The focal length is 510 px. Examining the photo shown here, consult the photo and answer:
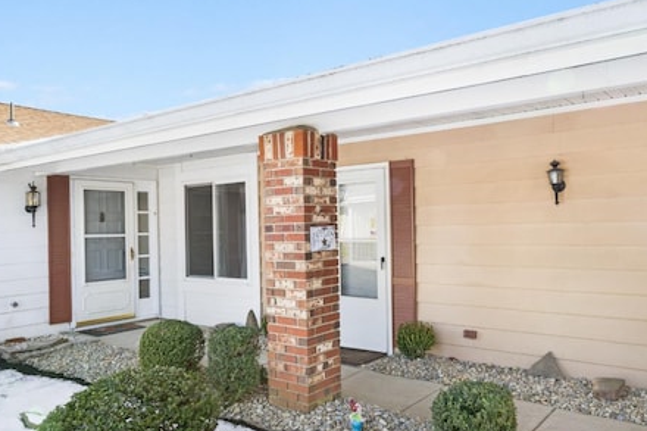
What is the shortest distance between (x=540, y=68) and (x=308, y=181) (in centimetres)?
173

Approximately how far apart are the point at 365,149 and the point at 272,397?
2.89 m

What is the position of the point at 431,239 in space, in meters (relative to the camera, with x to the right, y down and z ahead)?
(1.10, 0.24, 5.17)

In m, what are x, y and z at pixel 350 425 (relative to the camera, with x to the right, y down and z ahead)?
(0.18, 1.36, 3.29)

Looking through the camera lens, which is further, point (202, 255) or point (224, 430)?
point (202, 255)

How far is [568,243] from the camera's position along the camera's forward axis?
436 centimetres

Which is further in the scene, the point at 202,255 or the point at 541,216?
the point at 202,255

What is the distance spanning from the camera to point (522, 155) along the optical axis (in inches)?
180

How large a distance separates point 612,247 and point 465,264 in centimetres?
129

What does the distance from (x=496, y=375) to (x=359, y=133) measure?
2.46m

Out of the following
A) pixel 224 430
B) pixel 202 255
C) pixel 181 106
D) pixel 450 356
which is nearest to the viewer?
pixel 224 430

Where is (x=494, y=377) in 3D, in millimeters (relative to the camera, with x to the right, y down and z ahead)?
(1513, 1428, 4457)

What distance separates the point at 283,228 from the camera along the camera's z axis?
375cm

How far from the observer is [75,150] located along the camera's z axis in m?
5.40

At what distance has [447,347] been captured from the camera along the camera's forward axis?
5.06 metres

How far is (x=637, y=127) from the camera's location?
400 cm

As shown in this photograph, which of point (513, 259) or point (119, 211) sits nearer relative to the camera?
point (513, 259)

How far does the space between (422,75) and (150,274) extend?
19.7ft

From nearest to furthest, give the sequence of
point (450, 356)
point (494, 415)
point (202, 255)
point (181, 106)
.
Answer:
point (494, 415), point (181, 106), point (450, 356), point (202, 255)

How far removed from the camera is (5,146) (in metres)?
6.00

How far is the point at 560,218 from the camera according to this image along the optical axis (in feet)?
14.4

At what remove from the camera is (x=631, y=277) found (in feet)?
13.3

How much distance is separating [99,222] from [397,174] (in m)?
4.43
